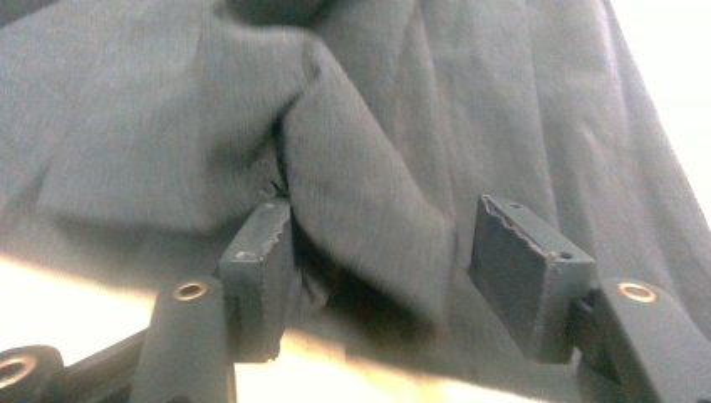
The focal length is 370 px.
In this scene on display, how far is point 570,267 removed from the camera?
0.225 ft

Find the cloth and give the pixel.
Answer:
(361, 126)
